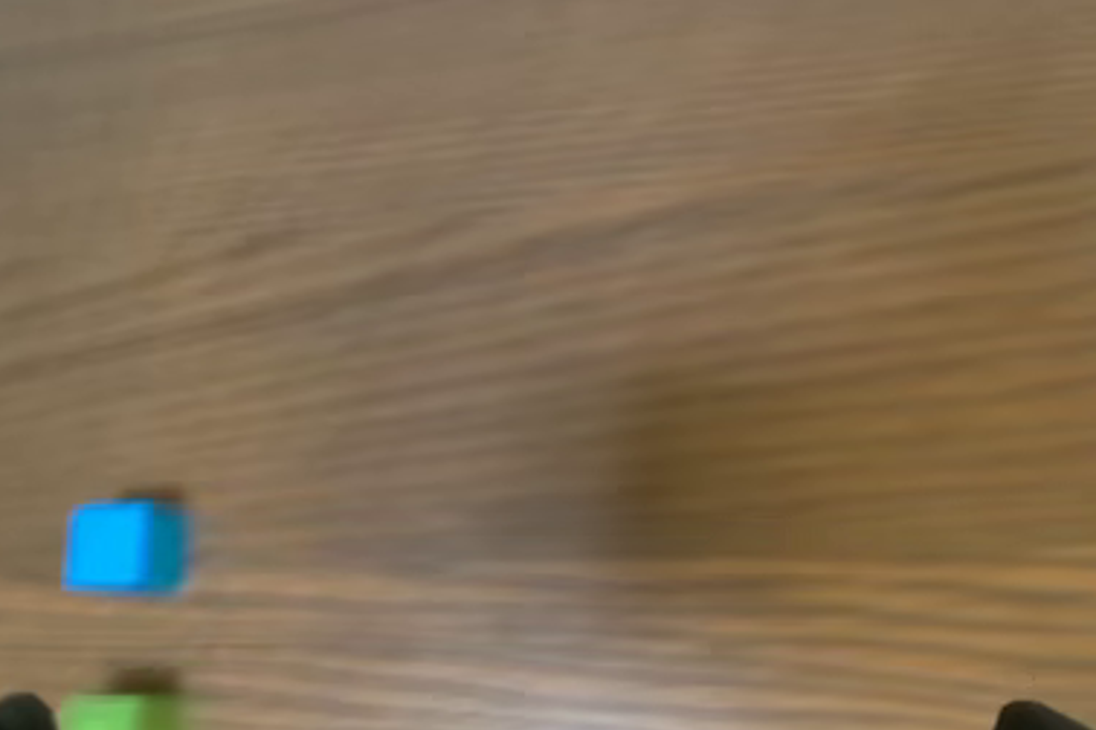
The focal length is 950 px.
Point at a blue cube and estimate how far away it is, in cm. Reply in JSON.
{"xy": [129, 534], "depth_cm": 31.5}
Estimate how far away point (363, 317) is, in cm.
34.2
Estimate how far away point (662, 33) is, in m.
0.347
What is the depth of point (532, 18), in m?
0.360
